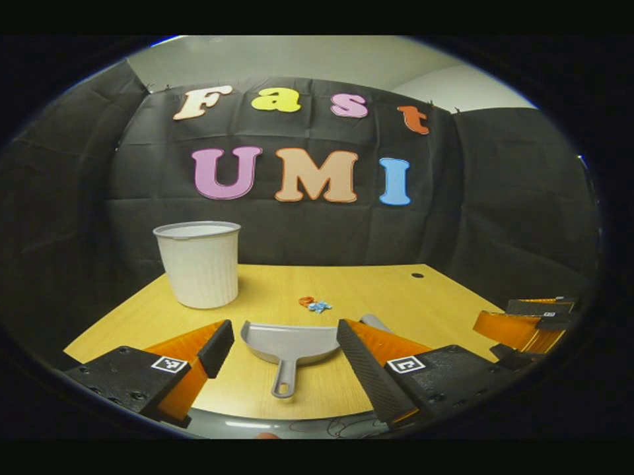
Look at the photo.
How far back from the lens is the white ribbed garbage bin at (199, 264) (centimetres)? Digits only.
39.2
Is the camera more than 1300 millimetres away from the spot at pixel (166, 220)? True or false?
false
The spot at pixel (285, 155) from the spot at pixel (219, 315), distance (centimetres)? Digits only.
59.5
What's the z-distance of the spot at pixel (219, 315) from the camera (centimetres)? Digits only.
40.3
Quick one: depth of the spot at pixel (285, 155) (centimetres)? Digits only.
67.0
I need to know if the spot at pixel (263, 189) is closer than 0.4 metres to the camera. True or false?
false
